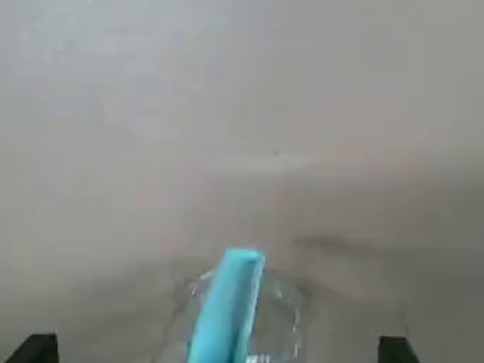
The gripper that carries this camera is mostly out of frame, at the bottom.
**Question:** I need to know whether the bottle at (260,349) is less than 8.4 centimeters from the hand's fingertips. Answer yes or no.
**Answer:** no

